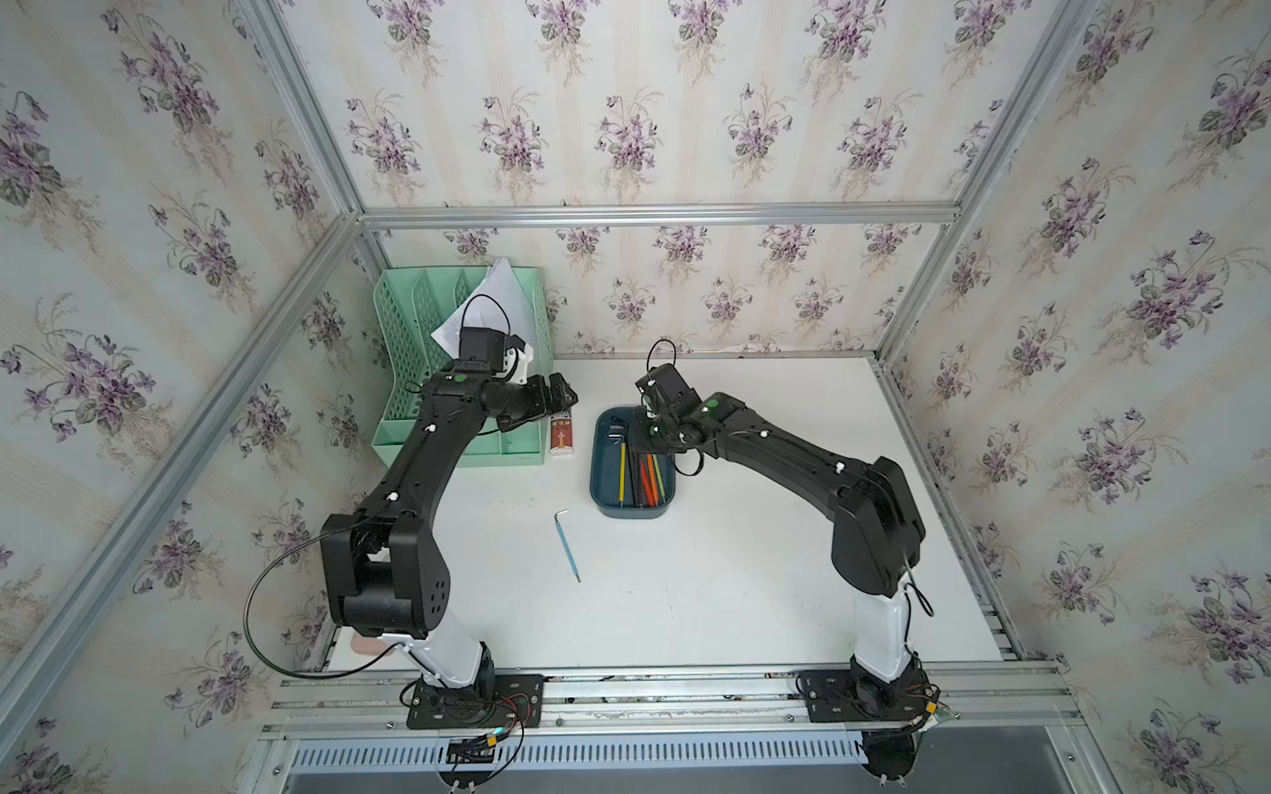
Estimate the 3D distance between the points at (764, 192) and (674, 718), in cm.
94.9
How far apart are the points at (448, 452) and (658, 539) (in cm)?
49.7
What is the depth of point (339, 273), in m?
0.870
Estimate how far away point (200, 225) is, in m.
0.643
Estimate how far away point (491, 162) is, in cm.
90.5
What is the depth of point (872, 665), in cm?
63.8
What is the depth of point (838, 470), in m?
0.529
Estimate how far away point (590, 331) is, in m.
1.224
